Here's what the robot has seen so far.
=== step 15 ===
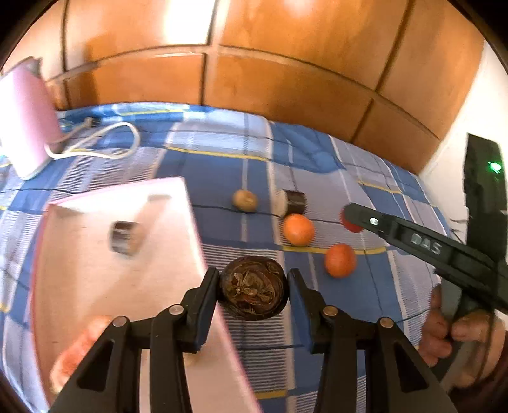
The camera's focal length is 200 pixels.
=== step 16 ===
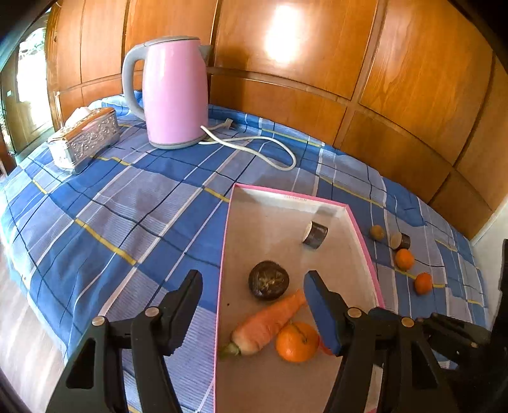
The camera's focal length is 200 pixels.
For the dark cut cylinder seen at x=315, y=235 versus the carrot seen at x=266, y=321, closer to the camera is the carrot.
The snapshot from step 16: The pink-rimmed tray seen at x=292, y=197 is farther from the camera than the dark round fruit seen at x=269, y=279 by 0.096 meters.
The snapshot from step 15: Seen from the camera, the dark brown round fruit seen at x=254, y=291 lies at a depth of 0.107 meters.
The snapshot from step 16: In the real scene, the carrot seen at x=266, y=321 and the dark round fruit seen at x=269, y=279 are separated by 0.044 meters, point to point.
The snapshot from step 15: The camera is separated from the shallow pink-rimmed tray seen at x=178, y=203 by 0.218 meters.
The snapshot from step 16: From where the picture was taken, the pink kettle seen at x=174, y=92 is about 0.287 meters away.
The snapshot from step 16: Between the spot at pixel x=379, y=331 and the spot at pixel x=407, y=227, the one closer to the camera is the spot at pixel x=379, y=331.
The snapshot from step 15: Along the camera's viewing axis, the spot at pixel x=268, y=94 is 0.351 meters out.
